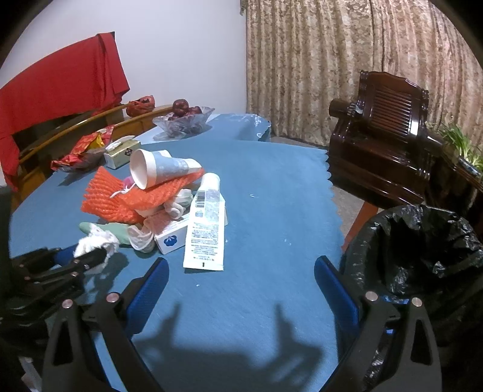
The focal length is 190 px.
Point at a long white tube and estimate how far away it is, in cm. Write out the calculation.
Location: (207, 229)
Opposite edges: (188, 220), (224, 222)
Apparent span = √((224 - 188)² + (222 - 220)²) = 36 px
Actual span ≈ 4.6 cm
Distance from the camera = focal length · actual span / apparent span = 190 · 4.6 / 36 = 24.3 cm
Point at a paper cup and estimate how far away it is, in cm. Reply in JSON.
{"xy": [157, 172], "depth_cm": 20.1}
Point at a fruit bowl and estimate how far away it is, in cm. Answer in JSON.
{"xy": [183, 122], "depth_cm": 61.2}
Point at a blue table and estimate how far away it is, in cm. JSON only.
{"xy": [272, 187], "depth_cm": 33.9}
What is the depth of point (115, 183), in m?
0.255
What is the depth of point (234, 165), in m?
0.416
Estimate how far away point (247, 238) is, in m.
0.242
